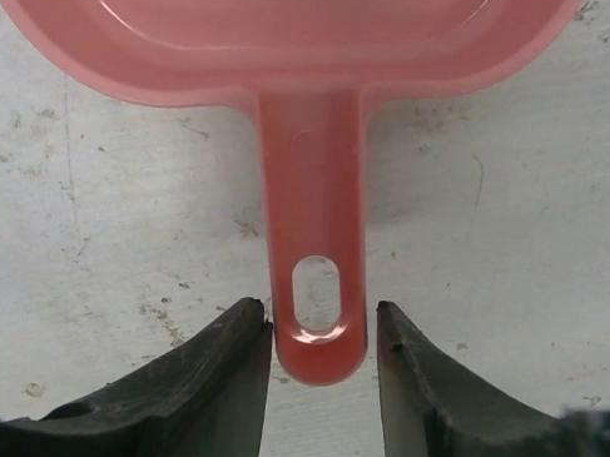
**What's the distance to the surface at [162, 130] from the camera position?**
16.8 centimeters

**Estimate how far from the lens the surface at [422, 189] is.**
17.9 centimeters

**Is distance camera to the pink dustpan at [297, 16] smaller than 8 centimeters? Answer yes or no.**
no

**If I'm looking through this camera, how far away is the surface at [434, 115]?**
16.8 centimeters

